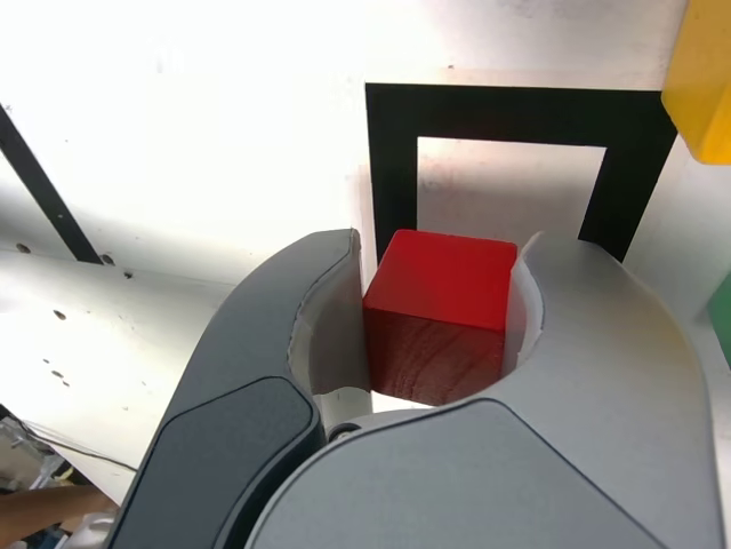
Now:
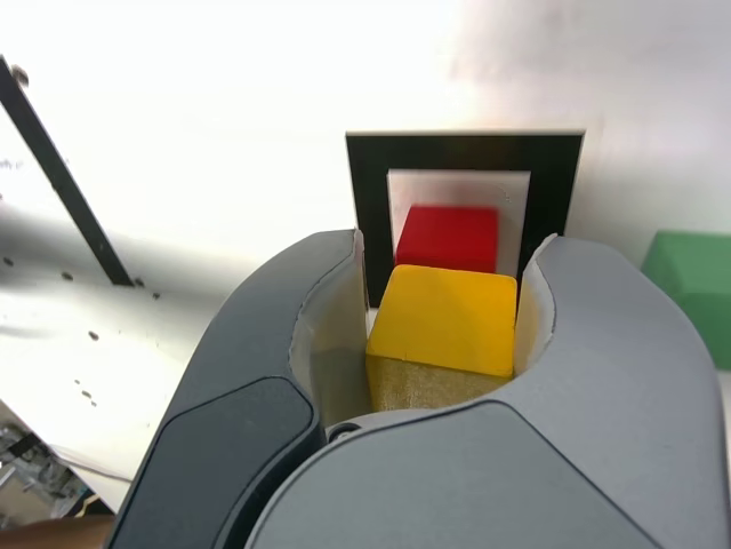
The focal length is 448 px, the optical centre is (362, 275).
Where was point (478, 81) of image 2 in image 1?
[550, 14]
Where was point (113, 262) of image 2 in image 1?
[76, 235]
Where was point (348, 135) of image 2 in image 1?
[368, 85]
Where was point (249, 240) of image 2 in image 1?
[236, 216]
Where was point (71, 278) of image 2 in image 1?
[28, 251]
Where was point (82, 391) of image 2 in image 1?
[53, 371]
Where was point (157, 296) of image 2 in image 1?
[129, 276]
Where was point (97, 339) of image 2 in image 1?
[64, 318]
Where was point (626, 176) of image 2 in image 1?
out of view
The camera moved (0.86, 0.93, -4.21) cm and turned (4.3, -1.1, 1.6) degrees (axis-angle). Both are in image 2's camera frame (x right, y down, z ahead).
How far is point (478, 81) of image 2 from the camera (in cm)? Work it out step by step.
In image 1: (550, 14)
Lens distortion: small
Corrected for the turn = (550, 14) rotated by (-4.3, 1.1, -1.6) degrees = (546, 50)
Disparity in x = 546 − 478 = 68 px
Pixels from centre = 546 − 362 = 184 px
Depth = (focal length × move right − pixels from centre × move ahead) ÷ disparity = (448 × 0.86 − 184 × (-4.21)) ÷ 68 = (385.28 − (-774.64)) ÷ 68 = 1159.92 ÷ 68 = 17.1 cm
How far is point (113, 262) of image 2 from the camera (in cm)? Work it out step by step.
In image 1: (76, 235)
Lens distortion: small
Corrected for the turn = (76, 235) rotated by (-4.3, 1.1, -1.6) degrees = (88, 277)
Disparity in x = 88 − 113 = -25 px
Pixels from centre = 88 − 362 = -274 px
Depth = (focal length × move right − pixels from centre × move ahead) ÷ disparity = (448 × 0.86 − (-274) × (-4.21)) ÷ (-25) = (385.28 − 1153.54) ÷ (-25) = -768.26 ÷ (-25) = 30.7 cm
